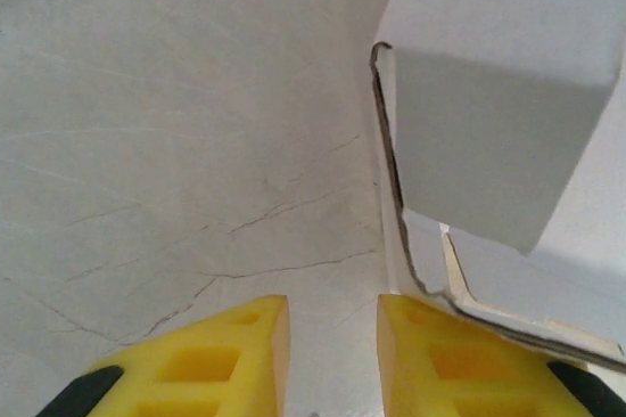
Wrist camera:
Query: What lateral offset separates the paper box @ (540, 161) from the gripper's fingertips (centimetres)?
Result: right 2.4
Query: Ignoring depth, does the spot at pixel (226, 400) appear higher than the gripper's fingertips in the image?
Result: no
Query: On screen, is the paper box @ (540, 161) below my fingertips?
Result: no
